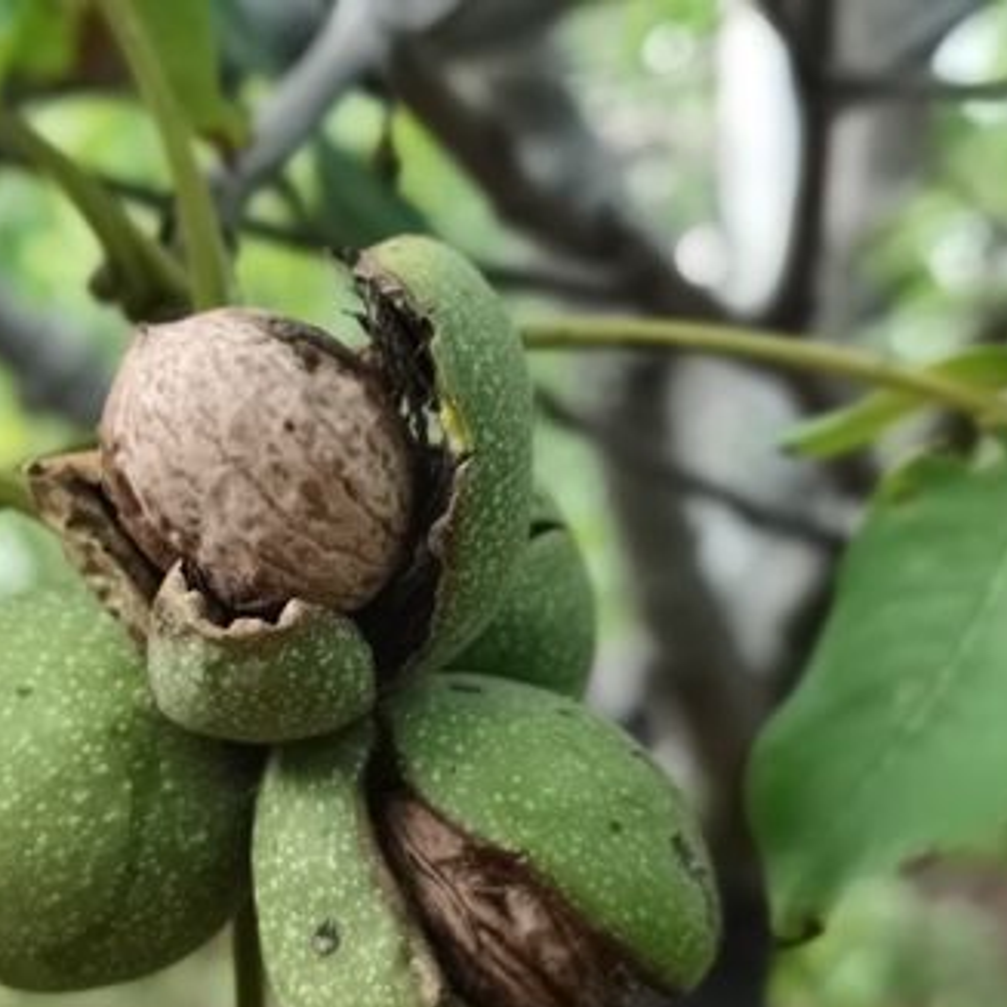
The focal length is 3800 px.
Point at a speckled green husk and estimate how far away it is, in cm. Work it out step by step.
Location: (466, 429)
Opposite edges: (444, 244), (481, 629)
Apparent size = √((481 - 444)² + (629 - 244)²) = 387 px
Physical size ≈ 3.9 cm
Distance = focal length × physical size / apparent size = 3800 × 3.9 / 387 = 38.3 cm
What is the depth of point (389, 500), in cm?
38.2
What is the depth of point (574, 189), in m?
0.697
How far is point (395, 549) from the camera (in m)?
0.385
